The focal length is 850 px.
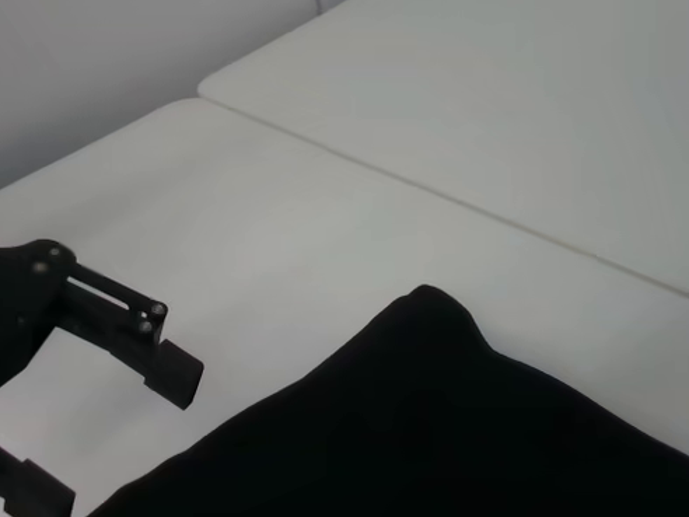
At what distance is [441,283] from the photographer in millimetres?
476

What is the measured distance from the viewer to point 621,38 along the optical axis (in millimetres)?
664

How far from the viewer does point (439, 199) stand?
545mm

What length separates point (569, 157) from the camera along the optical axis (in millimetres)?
547

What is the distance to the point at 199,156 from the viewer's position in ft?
2.24

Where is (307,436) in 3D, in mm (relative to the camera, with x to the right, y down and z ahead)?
(-17, 83, 400)

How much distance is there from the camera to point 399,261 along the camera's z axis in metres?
0.50

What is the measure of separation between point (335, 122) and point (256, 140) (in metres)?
0.07

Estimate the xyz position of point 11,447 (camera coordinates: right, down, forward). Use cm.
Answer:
(-17.5, 9.9, 45.1)

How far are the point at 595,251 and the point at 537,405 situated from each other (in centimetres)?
11.6

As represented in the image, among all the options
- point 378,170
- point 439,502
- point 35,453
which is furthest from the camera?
point 378,170

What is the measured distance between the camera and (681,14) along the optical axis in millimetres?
670

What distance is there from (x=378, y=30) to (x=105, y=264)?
1.218ft

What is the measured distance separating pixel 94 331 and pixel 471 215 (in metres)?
0.28

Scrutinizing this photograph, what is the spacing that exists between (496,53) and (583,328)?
34.3cm

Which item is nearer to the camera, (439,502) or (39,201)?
(439,502)

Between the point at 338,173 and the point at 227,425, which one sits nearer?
the point at 227,425

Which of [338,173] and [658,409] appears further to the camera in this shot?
[338,173]

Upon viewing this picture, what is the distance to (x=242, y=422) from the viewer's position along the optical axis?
417 mm

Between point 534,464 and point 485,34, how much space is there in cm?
46.8

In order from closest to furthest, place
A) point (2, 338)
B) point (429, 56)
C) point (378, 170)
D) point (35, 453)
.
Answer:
point (2, 338), point (35, 453), point (378, 170), point (429, 56)

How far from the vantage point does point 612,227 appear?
48.0 centimetres

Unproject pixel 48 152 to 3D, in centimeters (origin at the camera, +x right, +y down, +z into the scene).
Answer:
(-27.9, -10.1, 79.9)
